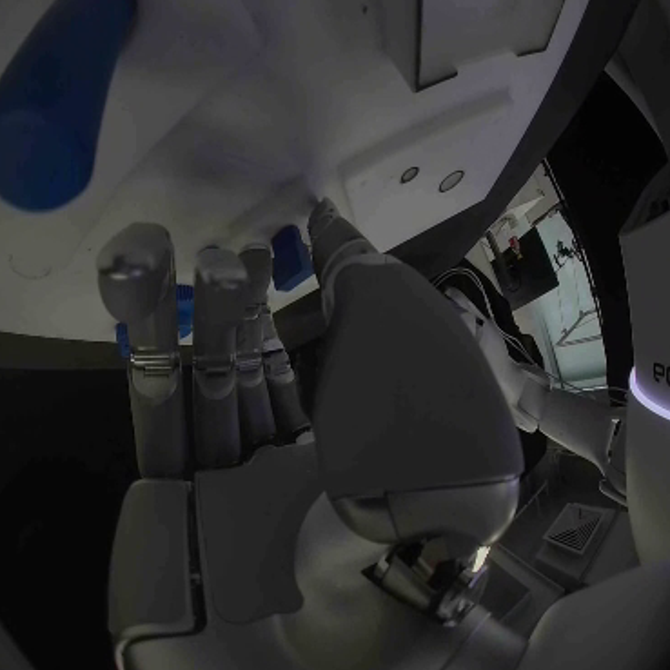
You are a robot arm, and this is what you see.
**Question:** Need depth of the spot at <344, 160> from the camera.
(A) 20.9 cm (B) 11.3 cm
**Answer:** B

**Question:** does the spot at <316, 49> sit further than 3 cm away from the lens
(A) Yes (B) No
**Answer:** A

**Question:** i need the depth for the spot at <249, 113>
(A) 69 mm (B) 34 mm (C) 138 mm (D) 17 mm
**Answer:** A

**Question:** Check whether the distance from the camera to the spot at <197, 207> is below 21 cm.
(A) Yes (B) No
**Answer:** A

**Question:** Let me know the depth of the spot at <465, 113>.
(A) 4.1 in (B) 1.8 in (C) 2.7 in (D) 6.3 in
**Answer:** A

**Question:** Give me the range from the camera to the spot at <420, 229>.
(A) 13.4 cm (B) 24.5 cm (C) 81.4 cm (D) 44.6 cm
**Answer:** B

